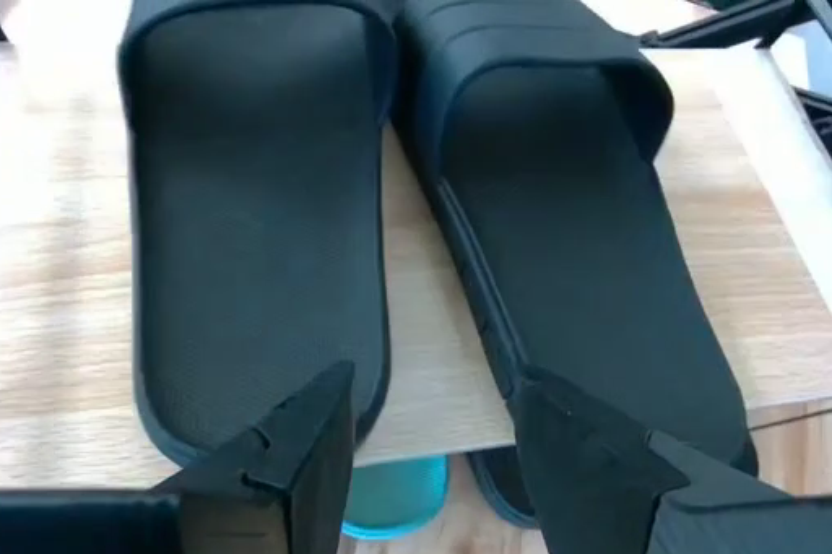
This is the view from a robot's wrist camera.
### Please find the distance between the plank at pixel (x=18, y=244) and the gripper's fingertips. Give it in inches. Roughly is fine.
7 inches

